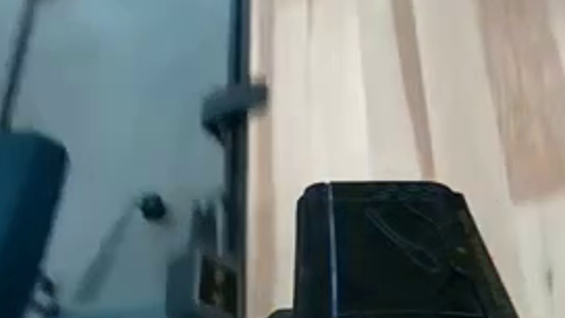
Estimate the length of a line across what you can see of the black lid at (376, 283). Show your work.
Actual span ≈ 2.9 cm
Edge pixels: (298, 281), (501, 287)
Span in the image = √((501 - 298)² + (287 - 281)²) = 203 px
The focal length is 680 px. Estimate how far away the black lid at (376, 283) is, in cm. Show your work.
Distance from the camera = focal length · actual span / span in the image = 680 · 2.9 / 203 = 9.7 cm
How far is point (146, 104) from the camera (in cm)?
195.3
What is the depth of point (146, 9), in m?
2.158
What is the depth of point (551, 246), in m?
0.380
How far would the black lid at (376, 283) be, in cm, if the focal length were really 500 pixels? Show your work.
Distance from the camera = focal length · actual span / span in the image = 500 · 2.9 / 203 = 7.1 cm
